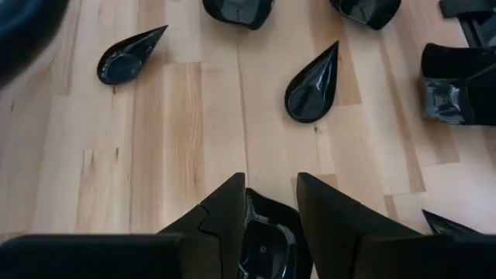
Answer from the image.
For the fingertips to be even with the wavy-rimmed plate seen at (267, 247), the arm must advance nine centimetres.
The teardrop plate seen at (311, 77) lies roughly nineteen centimetres from the fingertips.
